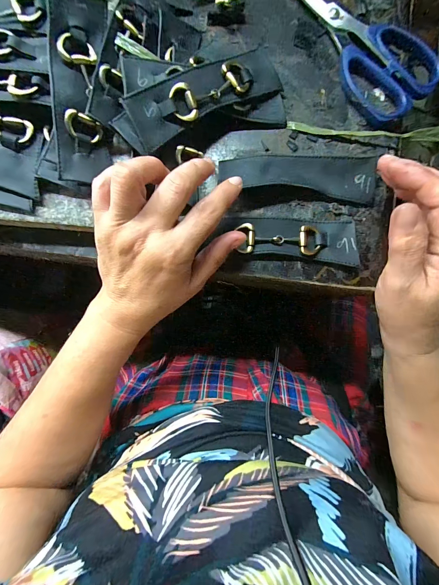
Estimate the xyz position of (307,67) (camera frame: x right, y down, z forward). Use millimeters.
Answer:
(81, -206, 248)

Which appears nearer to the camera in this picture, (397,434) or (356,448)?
(397,434)

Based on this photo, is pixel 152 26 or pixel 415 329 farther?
pixel 152 26

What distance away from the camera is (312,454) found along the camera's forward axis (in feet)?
0.846

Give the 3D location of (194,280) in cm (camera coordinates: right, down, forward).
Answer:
(-2.0, -0.9, 21.1)

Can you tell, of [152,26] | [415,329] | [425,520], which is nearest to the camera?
[415,329]

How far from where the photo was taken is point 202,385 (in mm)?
314

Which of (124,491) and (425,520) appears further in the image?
(425,520)

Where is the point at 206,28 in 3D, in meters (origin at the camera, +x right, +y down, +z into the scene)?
(-0.012, -0.242, 0.247)

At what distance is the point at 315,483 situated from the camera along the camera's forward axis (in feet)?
0.675

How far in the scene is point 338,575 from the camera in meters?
0.157

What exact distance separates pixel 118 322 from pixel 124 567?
0.153 meters

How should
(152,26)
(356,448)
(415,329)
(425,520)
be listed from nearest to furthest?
(415,329)
(152,26)
(425,520)
(356,448)

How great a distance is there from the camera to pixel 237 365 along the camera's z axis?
34.2cm

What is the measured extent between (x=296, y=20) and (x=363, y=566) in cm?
42.5

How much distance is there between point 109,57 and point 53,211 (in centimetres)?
12.5

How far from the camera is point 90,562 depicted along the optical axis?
0.538 ft

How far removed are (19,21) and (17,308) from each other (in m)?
0.352

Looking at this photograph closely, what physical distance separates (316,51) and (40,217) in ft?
0.935

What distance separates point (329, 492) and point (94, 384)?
0.205 metres

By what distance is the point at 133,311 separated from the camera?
0.695 feet

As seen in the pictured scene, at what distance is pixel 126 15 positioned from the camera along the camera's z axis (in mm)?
211

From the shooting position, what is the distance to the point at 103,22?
20.4cm
